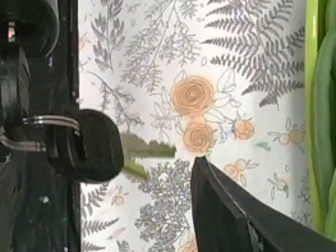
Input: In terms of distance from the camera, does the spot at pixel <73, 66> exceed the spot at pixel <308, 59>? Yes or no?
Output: Yes.
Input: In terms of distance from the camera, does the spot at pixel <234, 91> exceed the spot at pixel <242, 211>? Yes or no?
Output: Yes.
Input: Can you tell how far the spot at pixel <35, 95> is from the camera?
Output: About 0.516 meters.
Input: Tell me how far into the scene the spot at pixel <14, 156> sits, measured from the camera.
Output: About 0.495 meters.
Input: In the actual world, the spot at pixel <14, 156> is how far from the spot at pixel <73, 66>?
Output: About 0.110 meters.
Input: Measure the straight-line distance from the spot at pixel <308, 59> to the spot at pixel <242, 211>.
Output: About 0.280 meters.
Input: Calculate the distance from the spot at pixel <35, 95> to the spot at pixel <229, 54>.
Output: About 0.203 meters.
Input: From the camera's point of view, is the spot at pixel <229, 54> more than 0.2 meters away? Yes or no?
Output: Yes.
